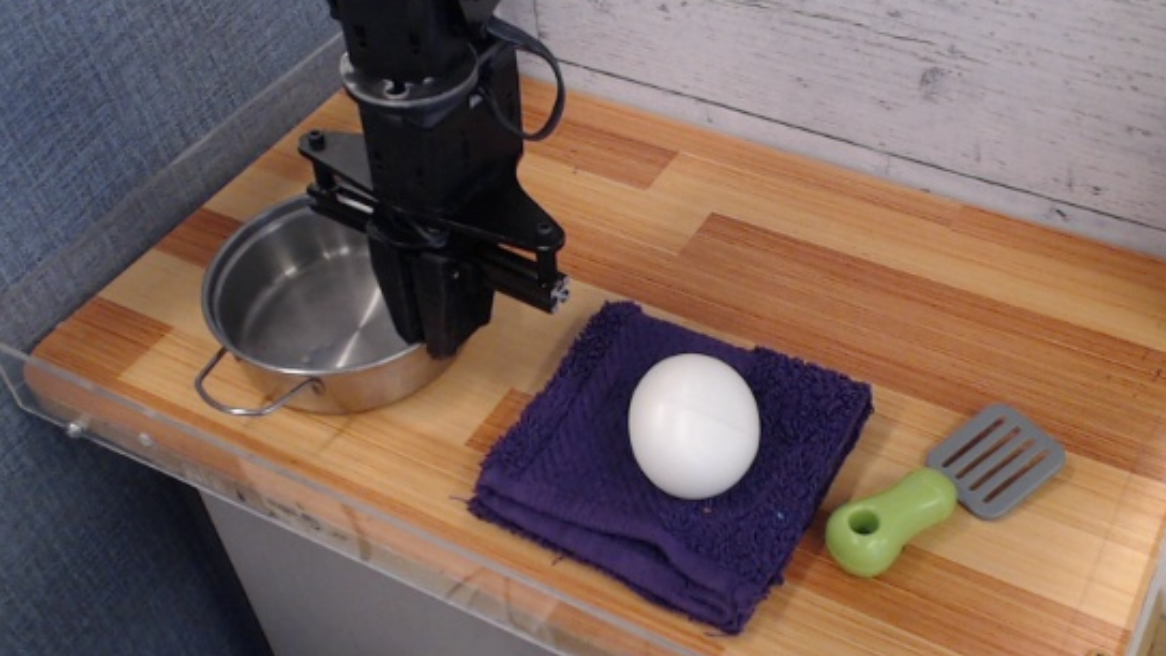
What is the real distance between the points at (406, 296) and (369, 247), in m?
0.022
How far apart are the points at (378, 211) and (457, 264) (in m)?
0.037
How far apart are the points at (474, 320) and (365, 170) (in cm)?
6.5
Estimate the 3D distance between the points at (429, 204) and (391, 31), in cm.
5.8
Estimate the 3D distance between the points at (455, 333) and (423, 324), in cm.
2.5
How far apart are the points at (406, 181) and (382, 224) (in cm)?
2.8
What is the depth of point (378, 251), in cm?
42.9
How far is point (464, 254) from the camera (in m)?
0.416
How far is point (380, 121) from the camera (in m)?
0.392
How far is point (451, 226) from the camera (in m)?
0.406
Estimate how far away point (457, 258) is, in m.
0.414
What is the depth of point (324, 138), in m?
0.435
